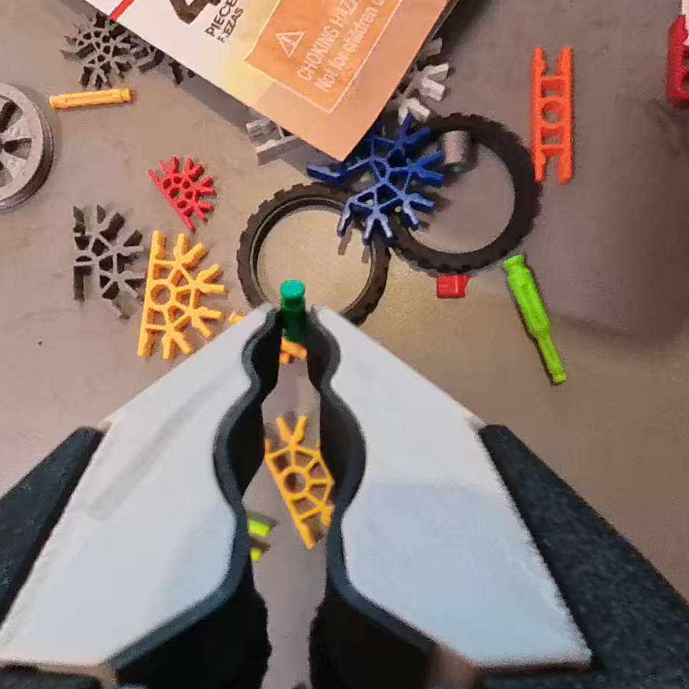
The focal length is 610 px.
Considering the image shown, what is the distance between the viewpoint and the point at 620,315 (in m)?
0.181

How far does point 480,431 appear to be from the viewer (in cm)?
9.6

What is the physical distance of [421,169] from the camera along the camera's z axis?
6.77 inches

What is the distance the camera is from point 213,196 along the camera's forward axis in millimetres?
185

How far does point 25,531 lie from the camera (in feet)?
0.241

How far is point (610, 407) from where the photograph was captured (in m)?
0.178

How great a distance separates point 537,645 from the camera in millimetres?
65

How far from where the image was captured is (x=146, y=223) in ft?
0.610
